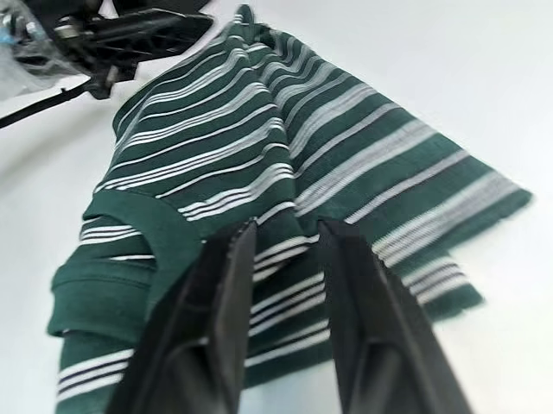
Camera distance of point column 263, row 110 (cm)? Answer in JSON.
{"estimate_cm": 15.5}
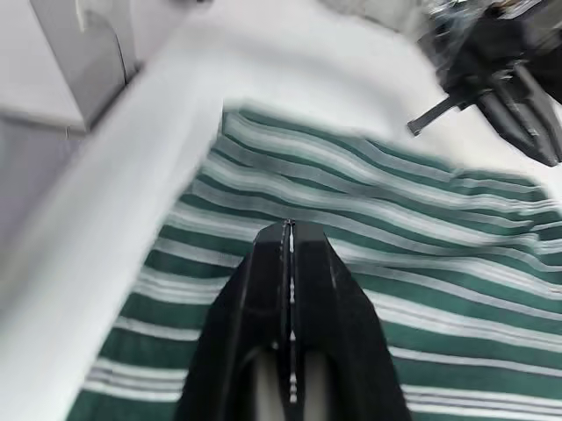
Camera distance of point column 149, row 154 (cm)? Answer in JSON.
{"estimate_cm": 19.4}
